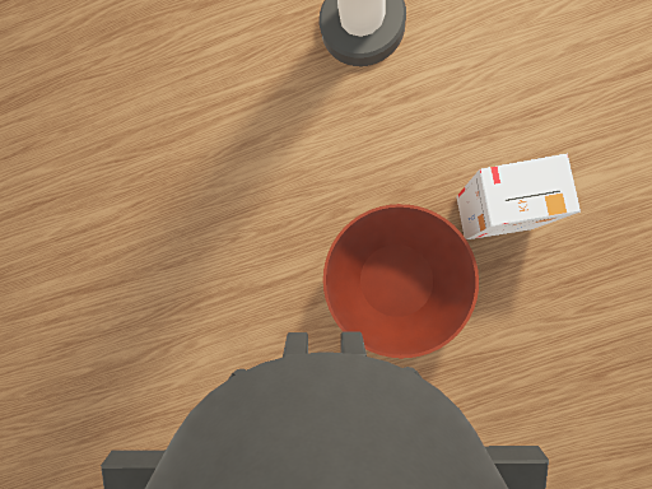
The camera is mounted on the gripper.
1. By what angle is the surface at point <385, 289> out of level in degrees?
0°.
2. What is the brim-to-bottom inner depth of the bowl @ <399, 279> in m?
0.062m.
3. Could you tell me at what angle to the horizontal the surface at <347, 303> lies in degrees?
63°.
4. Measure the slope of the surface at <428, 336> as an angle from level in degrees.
71°.
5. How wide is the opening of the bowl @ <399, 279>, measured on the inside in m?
0.124m.
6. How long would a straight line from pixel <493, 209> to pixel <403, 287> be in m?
0.128m.
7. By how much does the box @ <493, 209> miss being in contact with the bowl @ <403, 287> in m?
0.013m.
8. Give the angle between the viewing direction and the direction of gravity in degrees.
9°.
